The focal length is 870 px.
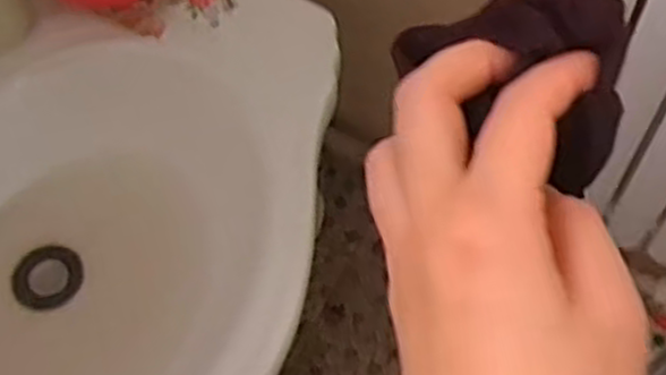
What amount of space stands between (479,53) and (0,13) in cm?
55.9

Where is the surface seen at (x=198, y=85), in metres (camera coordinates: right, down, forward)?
(-0.114, -0.088, 0.750)

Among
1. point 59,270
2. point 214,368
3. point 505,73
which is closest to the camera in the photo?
point 505,73

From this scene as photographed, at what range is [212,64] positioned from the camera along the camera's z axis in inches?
29.40

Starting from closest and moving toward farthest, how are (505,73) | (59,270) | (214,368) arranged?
(505,73), (214,368), (59,270)

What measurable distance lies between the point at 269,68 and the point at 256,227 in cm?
13.7

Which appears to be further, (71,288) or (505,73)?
(71,288)

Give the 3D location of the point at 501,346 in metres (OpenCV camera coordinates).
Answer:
(0.041, 0.038, 0.210)

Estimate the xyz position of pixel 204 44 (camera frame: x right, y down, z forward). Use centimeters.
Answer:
(-11.0, -12.3, 74.9)

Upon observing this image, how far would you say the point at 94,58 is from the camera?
752 millimetres

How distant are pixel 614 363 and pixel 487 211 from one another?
0.158ft

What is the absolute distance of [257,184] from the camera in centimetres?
73.7

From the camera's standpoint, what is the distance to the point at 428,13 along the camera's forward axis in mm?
1022

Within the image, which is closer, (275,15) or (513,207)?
(513,207)

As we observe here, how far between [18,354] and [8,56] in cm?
24.0

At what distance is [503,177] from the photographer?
218mm

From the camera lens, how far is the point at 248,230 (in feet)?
2.375

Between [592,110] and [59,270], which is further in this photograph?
[59,270]

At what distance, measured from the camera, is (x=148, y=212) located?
0.755 metres

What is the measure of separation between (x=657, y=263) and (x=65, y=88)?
763 millimetres

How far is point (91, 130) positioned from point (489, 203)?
60.4 centimetres

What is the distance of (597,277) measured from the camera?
22.0 centimetres

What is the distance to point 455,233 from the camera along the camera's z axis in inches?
8.51
